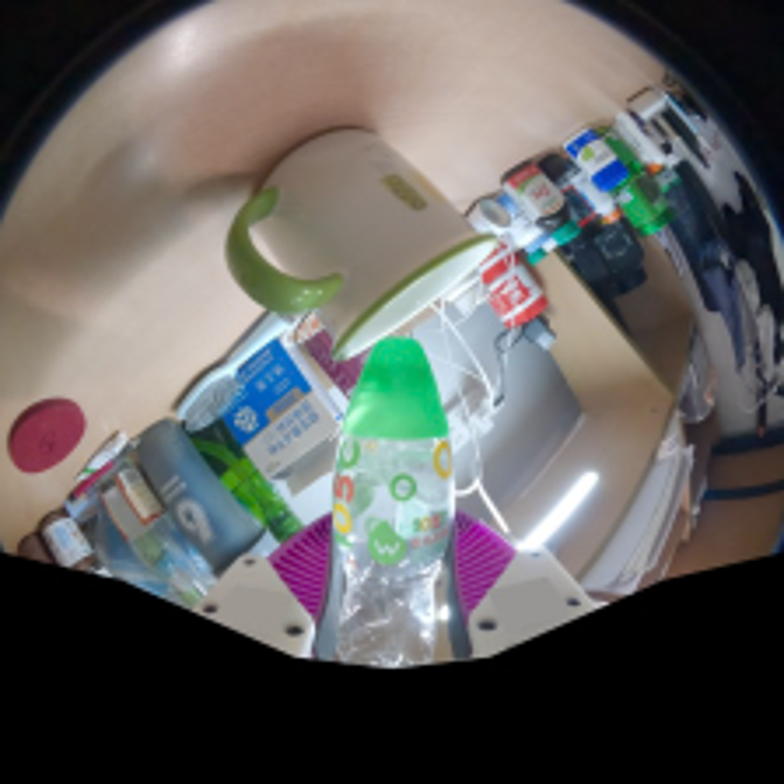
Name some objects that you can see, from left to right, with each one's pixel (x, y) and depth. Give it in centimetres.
gray bottle: [201, 505]; 25.3 cm
blue box: [271, 383]; 32.4 cm
blue and white box: [278, 414]; 32.5 cm
white mug: [344, 229]; 10.0 cm
red and white bottle: [512, 292]; 47.1 cm

